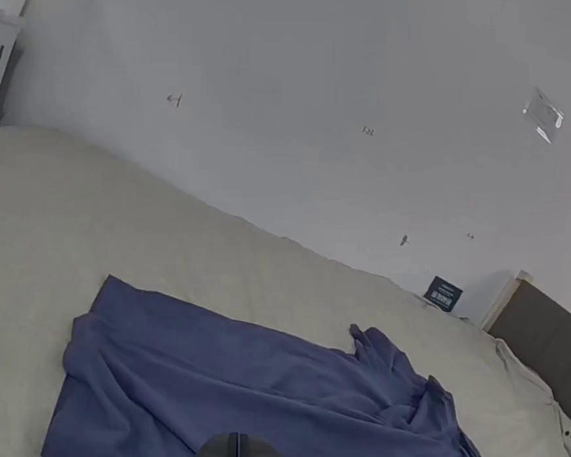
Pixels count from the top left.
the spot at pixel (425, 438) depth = 18.5 in
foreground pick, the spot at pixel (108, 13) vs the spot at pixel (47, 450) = the spot at pixel (47, 450)
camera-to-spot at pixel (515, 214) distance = 57.3 in
